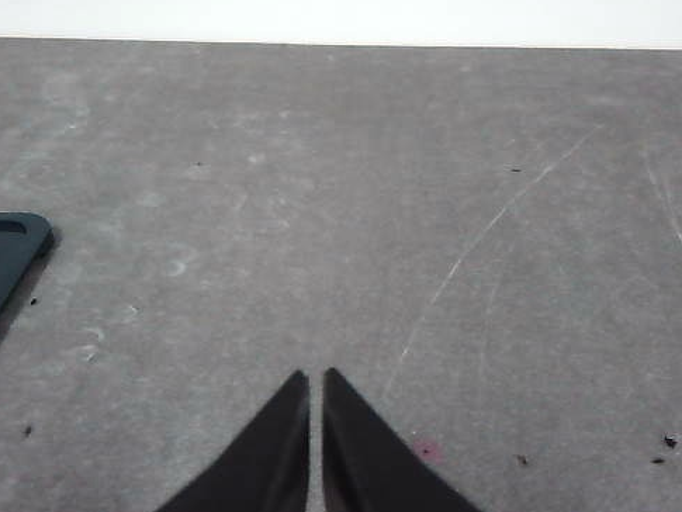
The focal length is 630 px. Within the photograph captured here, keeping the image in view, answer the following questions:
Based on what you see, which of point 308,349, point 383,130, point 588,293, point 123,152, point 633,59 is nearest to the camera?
point 308,349

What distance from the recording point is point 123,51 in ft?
2.113

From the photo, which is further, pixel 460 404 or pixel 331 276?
pixel 331 276

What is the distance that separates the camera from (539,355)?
30.4 cm

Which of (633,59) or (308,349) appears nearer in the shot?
(308,349)

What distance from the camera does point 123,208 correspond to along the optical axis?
39.5 cm

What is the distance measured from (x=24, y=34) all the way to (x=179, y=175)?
0.375 m

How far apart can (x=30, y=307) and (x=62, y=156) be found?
17.2cm

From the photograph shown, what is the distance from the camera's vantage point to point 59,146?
1.512 ft

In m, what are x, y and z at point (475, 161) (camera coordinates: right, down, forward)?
(0.099, -0.070, 0.470)

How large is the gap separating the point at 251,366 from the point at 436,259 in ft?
0.432

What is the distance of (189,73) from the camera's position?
599 millimetres

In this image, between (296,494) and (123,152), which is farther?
(123,152)

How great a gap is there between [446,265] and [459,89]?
0.939 feet

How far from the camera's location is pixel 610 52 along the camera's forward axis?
692mm

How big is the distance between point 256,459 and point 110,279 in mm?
273

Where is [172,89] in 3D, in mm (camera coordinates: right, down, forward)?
(-153, -152, 566)

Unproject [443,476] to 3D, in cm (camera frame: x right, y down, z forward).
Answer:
(3.9, 8.4, 24.6)

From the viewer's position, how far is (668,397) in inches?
11.26

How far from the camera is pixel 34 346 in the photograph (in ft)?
0.958

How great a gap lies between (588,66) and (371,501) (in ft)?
2.181

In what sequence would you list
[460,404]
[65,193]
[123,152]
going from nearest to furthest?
1. [460,404]
2. [65,193]
3. [123,152]

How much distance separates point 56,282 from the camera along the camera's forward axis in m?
0.331
